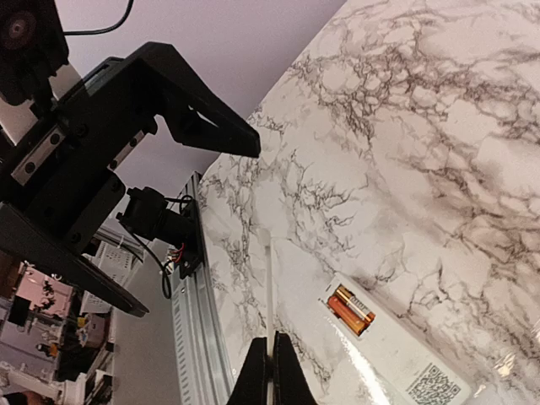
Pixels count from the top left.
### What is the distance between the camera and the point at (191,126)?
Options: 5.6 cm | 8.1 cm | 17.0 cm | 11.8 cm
17.0 cm

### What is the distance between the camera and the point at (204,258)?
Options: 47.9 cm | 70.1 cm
47.9 cm

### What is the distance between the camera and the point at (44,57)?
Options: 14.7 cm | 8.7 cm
8.7 cm

